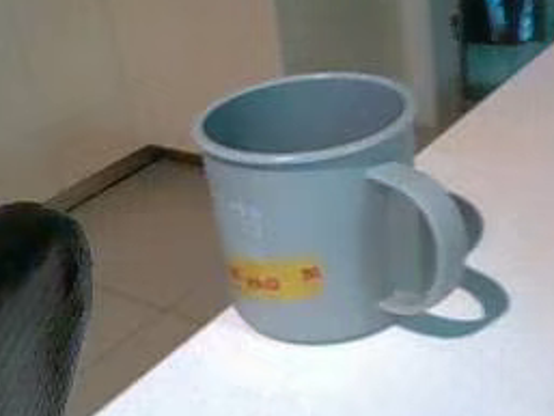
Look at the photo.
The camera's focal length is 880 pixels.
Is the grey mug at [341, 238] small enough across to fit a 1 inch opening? No.
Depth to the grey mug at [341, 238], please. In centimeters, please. 29.5
